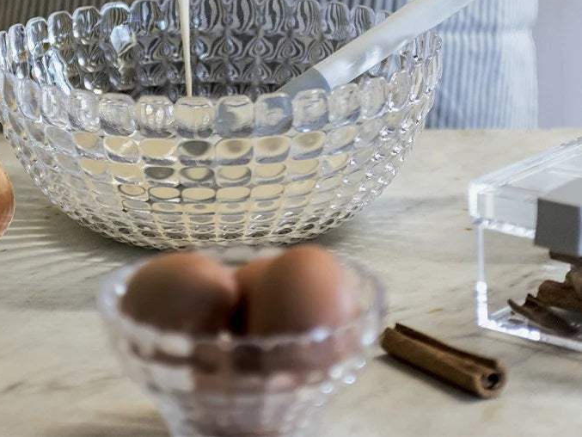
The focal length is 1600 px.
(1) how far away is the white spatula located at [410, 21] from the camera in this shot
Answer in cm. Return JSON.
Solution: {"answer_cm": 101.3}
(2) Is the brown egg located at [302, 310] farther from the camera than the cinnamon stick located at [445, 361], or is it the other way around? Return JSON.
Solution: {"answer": "cinnamon stick"}
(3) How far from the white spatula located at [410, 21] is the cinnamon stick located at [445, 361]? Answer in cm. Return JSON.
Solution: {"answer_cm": 26.6}
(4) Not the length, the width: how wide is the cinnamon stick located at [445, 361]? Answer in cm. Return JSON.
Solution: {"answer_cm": 1.8}
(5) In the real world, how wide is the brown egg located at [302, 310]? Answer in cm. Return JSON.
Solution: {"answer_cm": 5.0}
